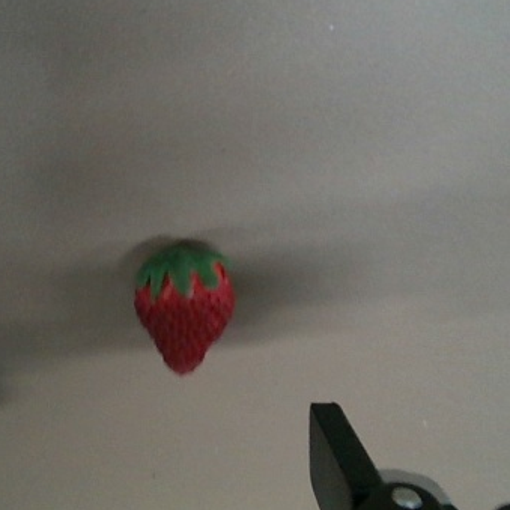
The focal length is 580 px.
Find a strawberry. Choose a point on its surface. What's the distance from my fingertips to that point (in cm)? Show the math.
Where the fingertips would meet: at (139, 417), depth: about 16.4 cm
Strawberry: at (185, 294), depth: about 17.9 cm
Ahead = object depth - fingertip depth = 17.9 - 16.4 = 1.5 cm
Right of the fingertips: about 1.3 cm
Down from the fingertips: about -3.3 cm
Straight-line distance = sqrt(ahead^2 + right^2 + down^2) = sqrt(1.5^2 + 1.3^2 + (-3.3)^2) = 3.9 cm
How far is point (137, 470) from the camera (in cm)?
23.8
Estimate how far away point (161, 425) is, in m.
0.227
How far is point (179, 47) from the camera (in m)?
0.165
